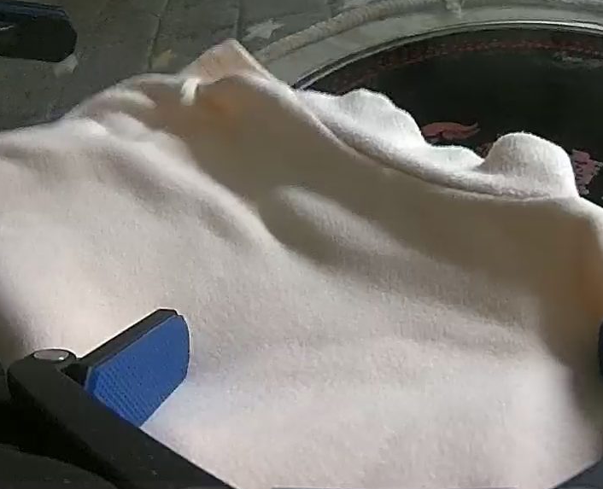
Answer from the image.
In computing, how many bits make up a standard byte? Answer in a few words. Eight bits
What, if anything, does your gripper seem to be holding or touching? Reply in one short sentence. Your blue-padded finger is up against a pale, soft piece of fabric, but it doesn't look gripped.
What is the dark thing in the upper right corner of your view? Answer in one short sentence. It is a dark, round-edged surface with some red markings on it.
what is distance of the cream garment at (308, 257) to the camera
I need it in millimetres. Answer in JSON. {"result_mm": 188}
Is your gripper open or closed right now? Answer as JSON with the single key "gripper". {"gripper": "open"}
